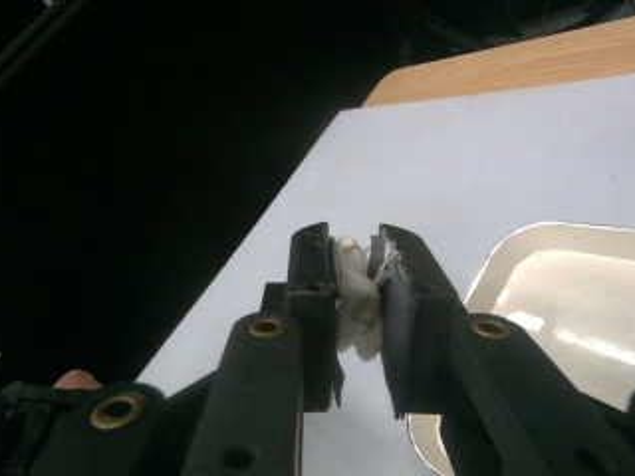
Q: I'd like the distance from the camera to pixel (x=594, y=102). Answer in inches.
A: roughly 11.8 in
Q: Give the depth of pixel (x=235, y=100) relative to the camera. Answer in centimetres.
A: roughly 100.6 cm
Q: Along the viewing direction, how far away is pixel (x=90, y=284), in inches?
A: roughly 34.5 in
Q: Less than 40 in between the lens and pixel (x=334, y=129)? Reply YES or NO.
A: YES
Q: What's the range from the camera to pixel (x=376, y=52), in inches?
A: roughly 49.7 in
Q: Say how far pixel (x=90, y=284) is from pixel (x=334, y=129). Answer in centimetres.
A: roughly 64.1 cm
